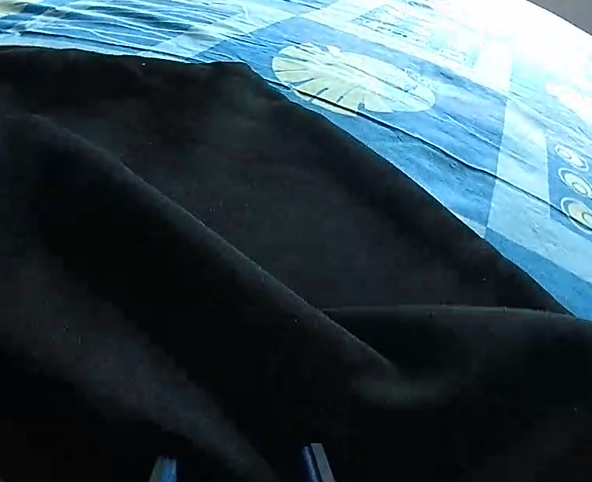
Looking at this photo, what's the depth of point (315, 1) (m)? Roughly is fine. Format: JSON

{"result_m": 0.52}

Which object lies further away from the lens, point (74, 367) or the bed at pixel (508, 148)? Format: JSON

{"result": "bed at pixel (508, 148)"}

